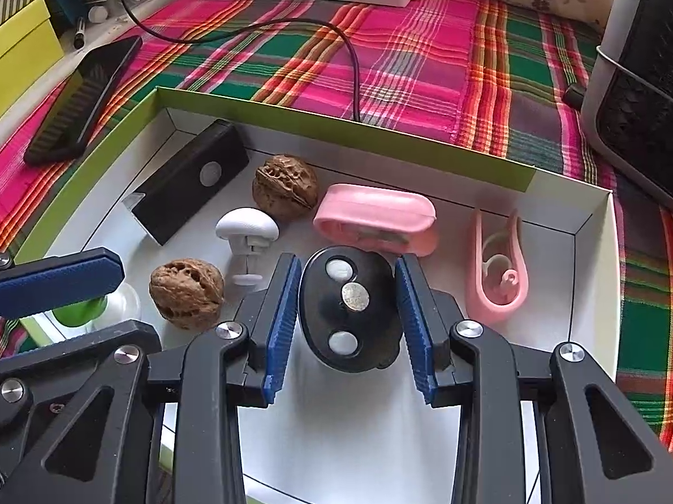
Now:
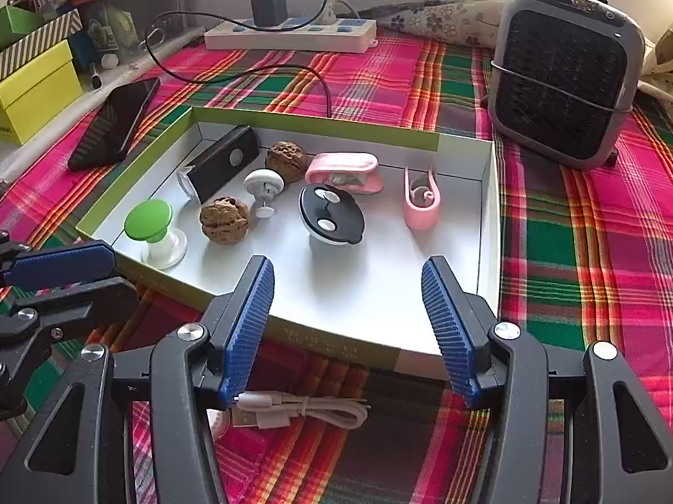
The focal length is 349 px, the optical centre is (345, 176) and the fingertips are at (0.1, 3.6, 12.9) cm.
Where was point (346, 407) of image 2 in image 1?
out of view
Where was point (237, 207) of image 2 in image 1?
[203, 284]
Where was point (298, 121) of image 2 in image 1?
[308, 120]
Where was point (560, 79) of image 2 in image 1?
out of view
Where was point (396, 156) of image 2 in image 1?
[460, 189]
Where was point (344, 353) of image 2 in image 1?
out of view
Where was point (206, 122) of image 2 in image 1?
[178, 109]
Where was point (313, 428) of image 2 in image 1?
out of view
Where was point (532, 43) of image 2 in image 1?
[663, 37]
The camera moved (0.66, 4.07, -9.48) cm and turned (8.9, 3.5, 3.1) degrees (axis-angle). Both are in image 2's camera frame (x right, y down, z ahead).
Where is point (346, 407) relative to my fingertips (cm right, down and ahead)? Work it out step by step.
Same point in image 1: out of view, so can't triangulate
Depth ≈ 12.5 cm
Right of the camera ≈ 0.1 cm
Down from the camera ≈ 9.9 cm
From the fingertips = (right, down, depth) - fingertips = (0.1, 9.9, 12.5) - (0.1, 3.6, 12.9) = (0.0, 6.3, -0.4) cm
Between the fingers? no
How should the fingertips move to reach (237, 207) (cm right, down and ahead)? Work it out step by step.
Same point in image 1: (203, 284)
Lens distortion: significant, but it mostly cancels in the depth
With the camera's turn undone = (203, 284) rotated by (-8.9, -3.5, -3.1) degrees = (175, 360)
Shift in y = 360 - 207 = 153 px
Pixels from centre = 360 - 176 = 184 px
Depth = (focal length · move down - pixels from centre · move ahead) / shift = (349 · 4.07 - 184 · (-9.48)) / 153 = (1420.43 - (-1744.32)) / 153 = 3164.75 / 153 = 20.7 cm
Right of the camera ≈ -6.6 cm
Down from the camera ≈ 1.9 cm
From the fingertips = (right, down, depth) - fingertips = (-6.6, 1.9, 20.7) - (0.1, 3.6, 12.9) = (-6.7, -1.7, 7.8) cm
Between the fingers? no
